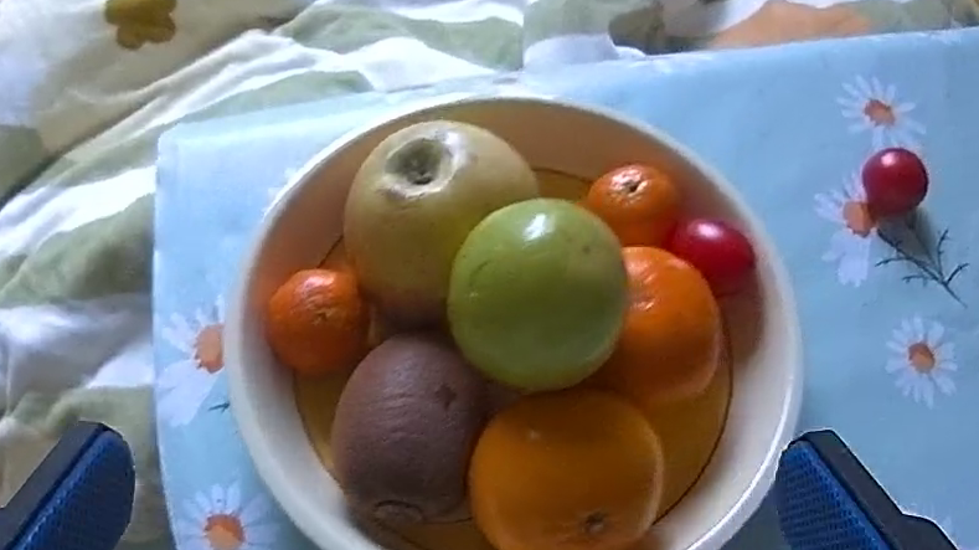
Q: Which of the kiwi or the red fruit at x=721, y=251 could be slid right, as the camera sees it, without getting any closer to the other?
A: The red fruit
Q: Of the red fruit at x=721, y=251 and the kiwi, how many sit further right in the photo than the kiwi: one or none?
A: One
